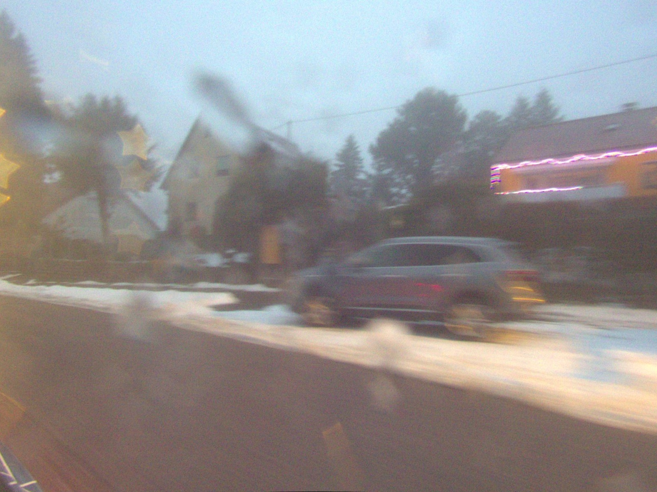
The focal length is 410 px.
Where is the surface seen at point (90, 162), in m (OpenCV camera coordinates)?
(-11.53, -3.92, 19.56)

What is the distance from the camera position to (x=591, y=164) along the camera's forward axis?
2159 centimetres

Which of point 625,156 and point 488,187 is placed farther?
point 625,156

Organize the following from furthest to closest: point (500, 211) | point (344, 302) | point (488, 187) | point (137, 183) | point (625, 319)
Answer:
1. point (137, 183)
2. point (488, 187)
3. point (500, 211)
4. point (625, 319)
5. point (344, 302)

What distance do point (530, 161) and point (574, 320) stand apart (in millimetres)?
17774

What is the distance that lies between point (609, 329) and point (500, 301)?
2.88 metres

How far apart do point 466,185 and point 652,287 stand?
5.46 metres

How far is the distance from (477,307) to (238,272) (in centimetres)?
933

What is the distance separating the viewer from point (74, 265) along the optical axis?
18350mm

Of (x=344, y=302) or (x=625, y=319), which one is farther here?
(x=625, y=319)

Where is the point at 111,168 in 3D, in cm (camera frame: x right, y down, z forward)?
(-1067, -372, 1994)

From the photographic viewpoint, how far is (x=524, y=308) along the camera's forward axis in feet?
20.1

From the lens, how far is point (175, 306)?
30.2 ft

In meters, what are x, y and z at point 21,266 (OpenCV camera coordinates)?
(-19.24, 1.26, 25.21)

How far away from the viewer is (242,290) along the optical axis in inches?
527

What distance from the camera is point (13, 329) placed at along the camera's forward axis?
305 inches

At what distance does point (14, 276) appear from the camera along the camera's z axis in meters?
24.4

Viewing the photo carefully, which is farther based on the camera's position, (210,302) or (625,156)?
(625,156)

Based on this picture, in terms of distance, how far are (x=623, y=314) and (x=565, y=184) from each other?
1480 centimetres

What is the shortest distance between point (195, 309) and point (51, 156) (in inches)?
780

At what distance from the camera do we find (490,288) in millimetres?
6307

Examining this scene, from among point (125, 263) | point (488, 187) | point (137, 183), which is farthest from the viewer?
point (137, 183)

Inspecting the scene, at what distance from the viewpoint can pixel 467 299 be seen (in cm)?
643
